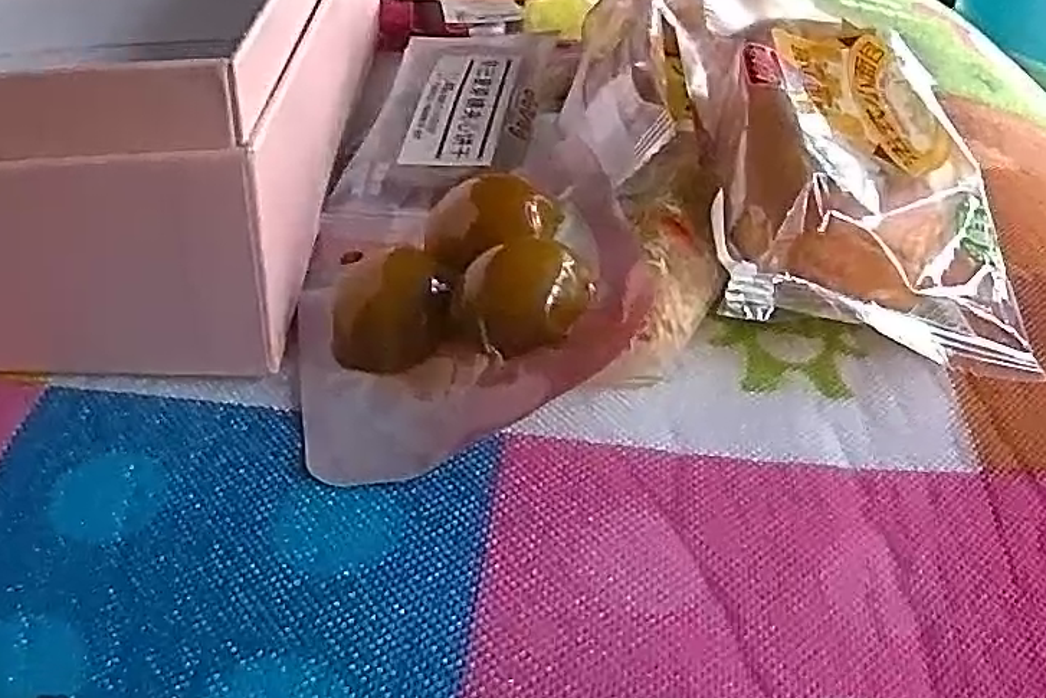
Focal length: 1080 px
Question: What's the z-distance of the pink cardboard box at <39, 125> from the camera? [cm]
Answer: Around 17.6 centimeters.

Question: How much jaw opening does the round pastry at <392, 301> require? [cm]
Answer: Around 2.4 centimeters.

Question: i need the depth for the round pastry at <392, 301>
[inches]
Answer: Around 8.3 inches.

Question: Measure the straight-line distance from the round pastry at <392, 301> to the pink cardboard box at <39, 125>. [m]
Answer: Around 0.076 meters.

